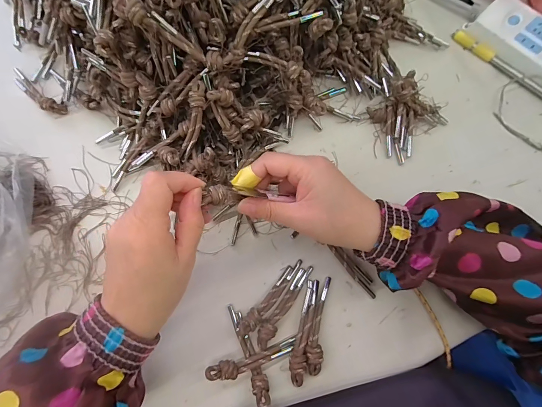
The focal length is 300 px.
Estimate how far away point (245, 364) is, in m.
0.266
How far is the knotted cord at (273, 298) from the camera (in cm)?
29.0
